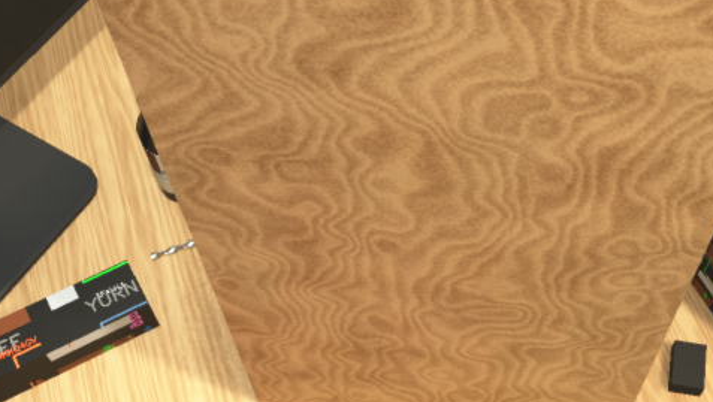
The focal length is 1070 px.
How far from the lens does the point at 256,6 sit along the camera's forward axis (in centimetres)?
44.7

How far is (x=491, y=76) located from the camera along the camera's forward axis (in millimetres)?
463

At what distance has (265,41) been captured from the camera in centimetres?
46.6

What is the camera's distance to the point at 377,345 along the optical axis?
0.732 metres

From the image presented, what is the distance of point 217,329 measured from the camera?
0.903 meters

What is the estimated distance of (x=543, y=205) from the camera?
0.546 meters
